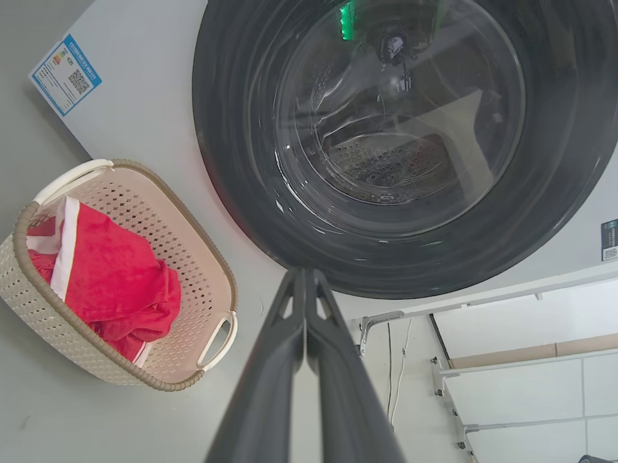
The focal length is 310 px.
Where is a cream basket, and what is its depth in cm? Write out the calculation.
Position in the image: (114, 185)
Opposite edges: (57, 349), (190, 215)
Size in pixels = sqrt((190 - 57)^2 + (349 - 215)^2) = 189 px
Physical size ≈ 23.3 cm
Depth = focal length * physical size / size in pixels = 310 * 23.3 / 189 = 38.2 cm
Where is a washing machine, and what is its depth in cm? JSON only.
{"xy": [429, 146], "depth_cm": 40.7}
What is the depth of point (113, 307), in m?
0.373
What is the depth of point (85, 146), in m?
0.457
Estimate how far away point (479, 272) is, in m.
0.401
